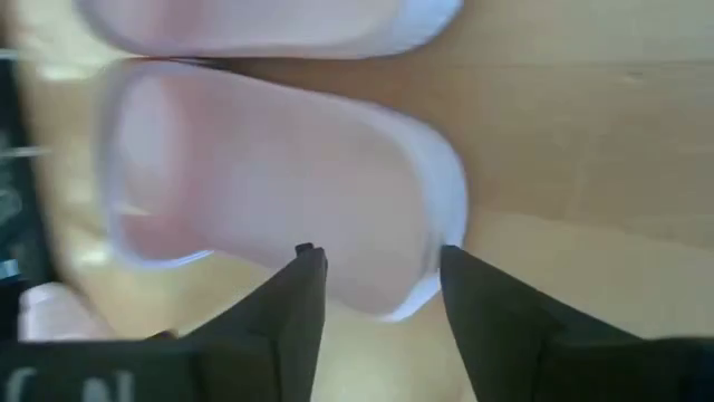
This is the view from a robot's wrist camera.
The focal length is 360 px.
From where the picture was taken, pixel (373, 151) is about 13 centimetres away.
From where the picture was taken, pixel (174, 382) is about 3 centimetres away.
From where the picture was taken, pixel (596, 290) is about 11 centimetres away.
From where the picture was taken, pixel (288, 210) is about 16 centimetres away.
